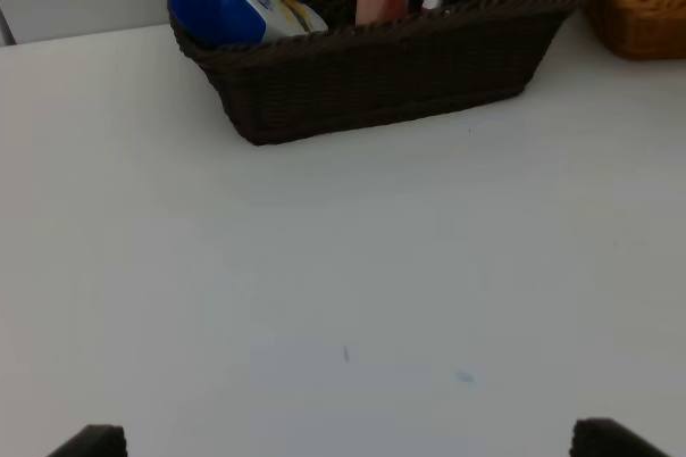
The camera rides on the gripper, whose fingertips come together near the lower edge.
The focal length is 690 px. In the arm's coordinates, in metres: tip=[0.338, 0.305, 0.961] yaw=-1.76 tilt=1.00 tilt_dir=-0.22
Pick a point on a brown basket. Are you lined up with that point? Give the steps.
Brown basket: pixel (470, 53)
Going straight down, the gripper lands: below the picture
Error right in the picture ≈ 0.109 m
Error up in the picture ≈ 0.366 m
Picture right, in the arm's axes = (cos(yaw), sin(yaw)) = (cos(-1.76), sin(-1.76)) = (-0.188, -0.982)
Picture up, in the arm's axes = (-sin(yaw), cos(yaw)) = (0.982, -0.188)
Move = error right × picture right + error up × picture up = 0.109 × (-0.188, -0.982) + 0.366 × (0.982, -0.188) = (0.339, -0.176) m
New position = tip + move = (0.338, 0.305) + (0.339, -0.176) = (0.677, 0.129) m
Distance to move = √(0.339² + (-0.176)²) = 0.382 m
Lined up (within 0.02 m)? 0.382 ≥ 0.02, so no
